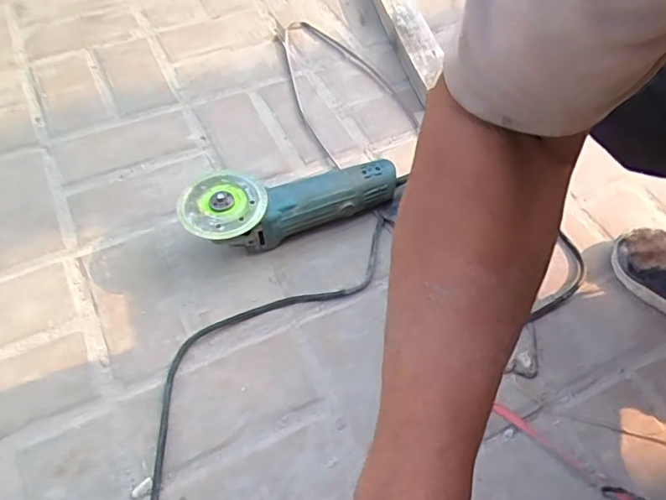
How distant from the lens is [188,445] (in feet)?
1.802

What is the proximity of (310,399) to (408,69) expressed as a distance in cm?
58.0

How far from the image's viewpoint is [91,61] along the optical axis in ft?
2.895

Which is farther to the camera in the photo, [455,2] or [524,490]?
[455,2]

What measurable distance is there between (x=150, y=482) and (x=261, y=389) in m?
0.140

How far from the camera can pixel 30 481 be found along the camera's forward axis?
524 mm

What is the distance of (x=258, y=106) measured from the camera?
2.786 feet

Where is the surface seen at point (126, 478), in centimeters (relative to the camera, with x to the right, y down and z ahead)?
(-20.6, 22.7, 53.1)

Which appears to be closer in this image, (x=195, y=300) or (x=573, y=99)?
(x=573, y=99)

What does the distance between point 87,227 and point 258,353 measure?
0.289 m

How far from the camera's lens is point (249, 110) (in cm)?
84.6

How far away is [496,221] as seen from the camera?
27.9cm

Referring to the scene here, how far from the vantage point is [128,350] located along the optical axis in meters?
0.606

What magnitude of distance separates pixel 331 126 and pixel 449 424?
2.002ft

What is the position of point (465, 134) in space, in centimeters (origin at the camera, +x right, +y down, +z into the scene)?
(6.9, -6.0, 27.8)

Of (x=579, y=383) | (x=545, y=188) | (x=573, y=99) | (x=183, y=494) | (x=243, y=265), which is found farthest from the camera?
(x=243, y=265)

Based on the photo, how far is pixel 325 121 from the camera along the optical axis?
0.813m

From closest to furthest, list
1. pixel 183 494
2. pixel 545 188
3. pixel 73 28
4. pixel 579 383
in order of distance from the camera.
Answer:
1. pixel 545 188
2. pixel 183 494
3. pixel 579 383
4. pixel 73 28

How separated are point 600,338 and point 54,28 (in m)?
1.009

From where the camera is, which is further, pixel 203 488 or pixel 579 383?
pixel 579 383

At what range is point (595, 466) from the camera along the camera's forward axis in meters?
0.549

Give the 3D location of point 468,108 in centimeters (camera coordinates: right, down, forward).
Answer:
(7.2, -7.5, 28.3)

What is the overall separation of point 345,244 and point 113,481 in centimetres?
37.1
